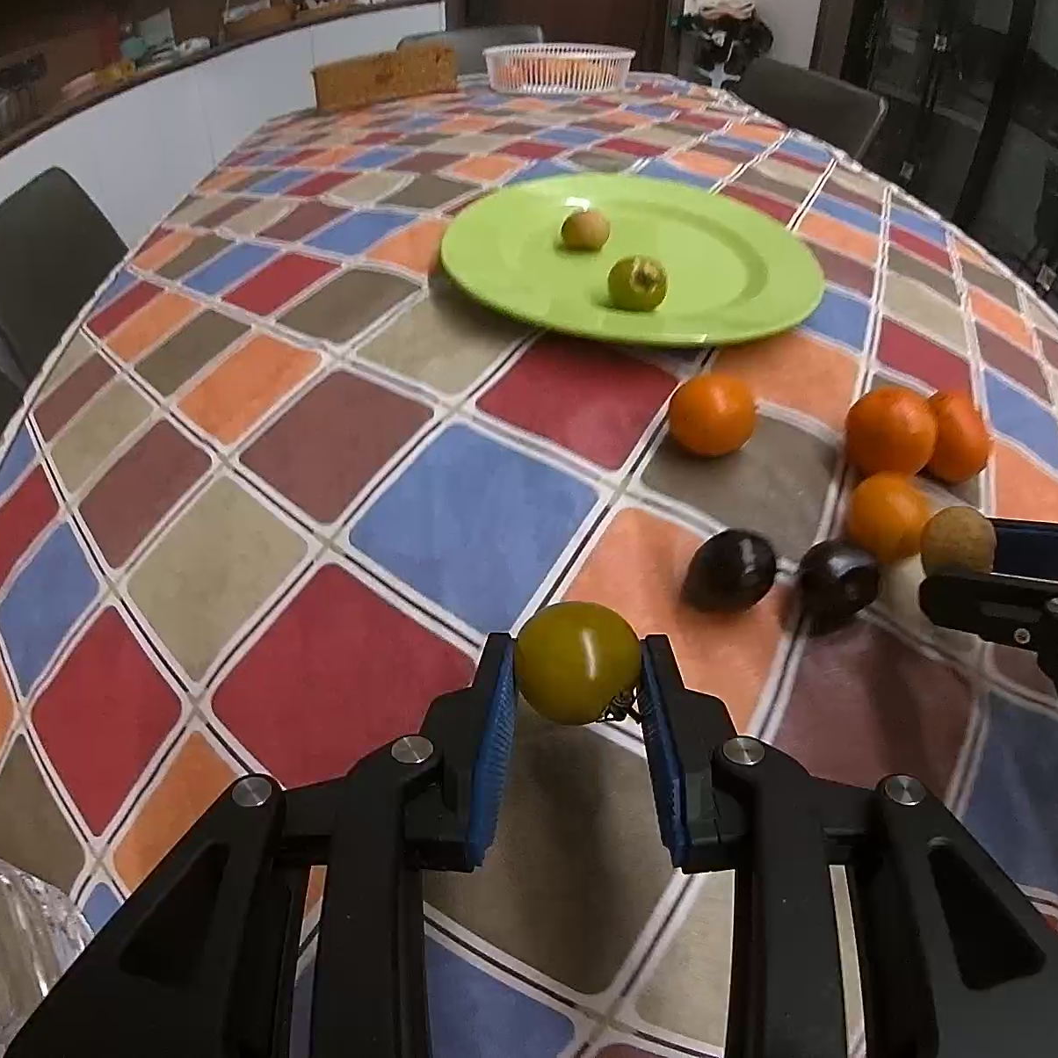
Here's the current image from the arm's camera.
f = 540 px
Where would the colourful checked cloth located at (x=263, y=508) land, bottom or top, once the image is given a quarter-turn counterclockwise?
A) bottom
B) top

A

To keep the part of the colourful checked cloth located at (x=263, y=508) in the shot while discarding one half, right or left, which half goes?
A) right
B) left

A

